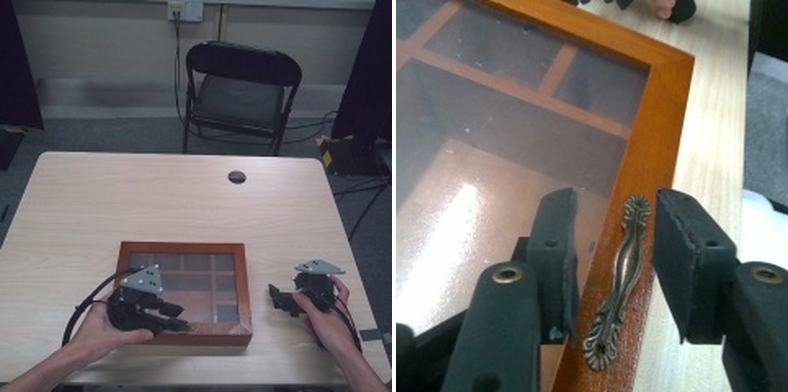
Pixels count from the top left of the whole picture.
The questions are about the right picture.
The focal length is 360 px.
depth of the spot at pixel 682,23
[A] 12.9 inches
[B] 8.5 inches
A

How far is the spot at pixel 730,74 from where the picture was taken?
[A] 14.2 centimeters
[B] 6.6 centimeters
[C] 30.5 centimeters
C

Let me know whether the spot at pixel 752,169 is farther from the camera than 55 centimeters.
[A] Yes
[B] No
A

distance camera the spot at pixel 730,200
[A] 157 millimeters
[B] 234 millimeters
B

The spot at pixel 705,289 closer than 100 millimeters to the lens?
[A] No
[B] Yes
B

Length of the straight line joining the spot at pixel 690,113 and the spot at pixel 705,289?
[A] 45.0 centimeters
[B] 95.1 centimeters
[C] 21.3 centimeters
C

